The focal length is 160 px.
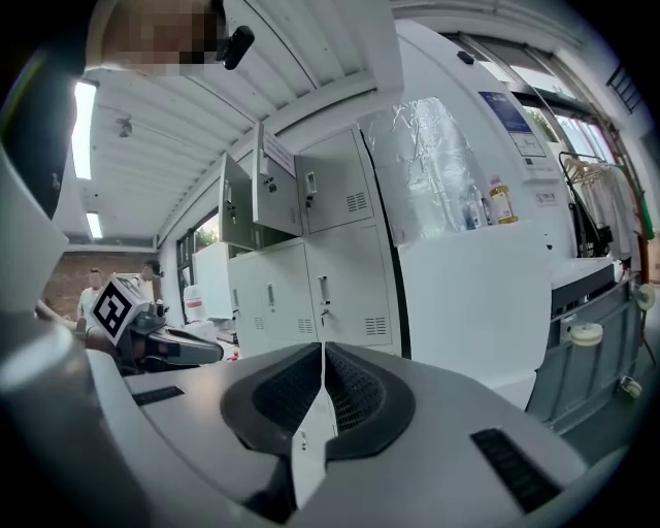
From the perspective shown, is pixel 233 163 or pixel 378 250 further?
pixel 233 163

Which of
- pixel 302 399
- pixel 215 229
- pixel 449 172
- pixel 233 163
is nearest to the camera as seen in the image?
pixel 302 399

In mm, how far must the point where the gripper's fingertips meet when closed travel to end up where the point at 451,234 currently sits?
471

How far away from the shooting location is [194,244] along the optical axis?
265.1 centimetres

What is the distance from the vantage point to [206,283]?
235.7cm

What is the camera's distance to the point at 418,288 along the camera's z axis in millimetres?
421

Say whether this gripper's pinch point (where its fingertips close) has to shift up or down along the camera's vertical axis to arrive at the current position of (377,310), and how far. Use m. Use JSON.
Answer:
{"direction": "down", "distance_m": 0.101}

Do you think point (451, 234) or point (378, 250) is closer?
point (451, 234)

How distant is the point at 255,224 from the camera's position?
750mm

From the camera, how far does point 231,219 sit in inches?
22.39

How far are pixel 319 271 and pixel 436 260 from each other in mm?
407

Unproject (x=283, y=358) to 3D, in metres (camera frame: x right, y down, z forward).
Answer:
(-0.025, 0.051, 0.077)

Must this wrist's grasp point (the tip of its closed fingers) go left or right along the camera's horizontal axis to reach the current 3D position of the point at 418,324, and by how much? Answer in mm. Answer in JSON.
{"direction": "right", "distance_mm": 284}

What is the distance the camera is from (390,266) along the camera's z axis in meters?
0.50

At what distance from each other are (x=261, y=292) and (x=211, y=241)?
2.35m

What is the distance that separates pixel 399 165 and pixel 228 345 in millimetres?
2776

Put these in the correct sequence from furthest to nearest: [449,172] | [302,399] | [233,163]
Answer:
1. [233,163]
2. [449,172]
3. [302,399]

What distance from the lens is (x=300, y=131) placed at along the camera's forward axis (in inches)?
47.04

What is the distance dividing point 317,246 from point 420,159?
559 mm

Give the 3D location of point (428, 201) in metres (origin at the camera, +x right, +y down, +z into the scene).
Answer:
(0.382, -0.247, 0.504)

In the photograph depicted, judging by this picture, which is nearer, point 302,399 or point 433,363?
point 302,399

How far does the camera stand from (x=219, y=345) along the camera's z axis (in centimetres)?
19.1

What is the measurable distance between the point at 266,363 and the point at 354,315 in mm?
511

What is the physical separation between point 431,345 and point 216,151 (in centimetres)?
259.9

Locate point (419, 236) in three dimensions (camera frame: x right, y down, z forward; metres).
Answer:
(0.342, -0.112, 0.526)

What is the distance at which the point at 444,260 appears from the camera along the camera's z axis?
1.259 ft

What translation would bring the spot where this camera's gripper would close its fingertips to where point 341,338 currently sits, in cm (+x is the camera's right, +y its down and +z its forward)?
(6.2, 22.3, 45.6)
